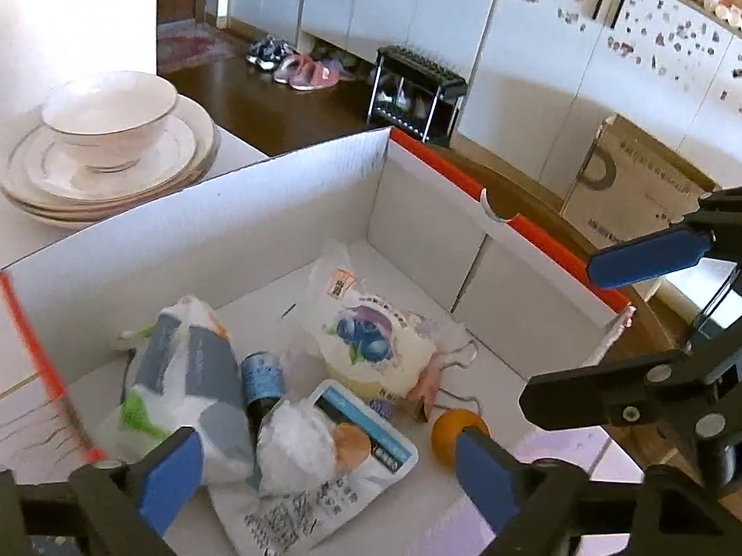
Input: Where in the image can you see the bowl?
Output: x=112, y=115
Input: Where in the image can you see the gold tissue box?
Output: This photo doesn't show any gold tissue box.
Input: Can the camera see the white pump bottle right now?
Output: nope
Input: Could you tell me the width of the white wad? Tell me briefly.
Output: Looks like 3.9 cm.
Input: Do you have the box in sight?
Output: yep
